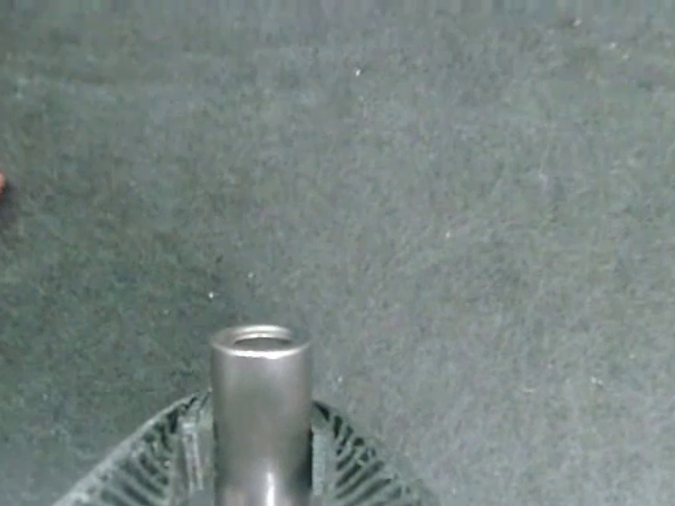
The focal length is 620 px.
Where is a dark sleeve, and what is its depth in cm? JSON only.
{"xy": [261, 389], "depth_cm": 10.9}
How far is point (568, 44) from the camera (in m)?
0.150
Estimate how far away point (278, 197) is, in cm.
15.7
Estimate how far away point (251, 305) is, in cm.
15.7
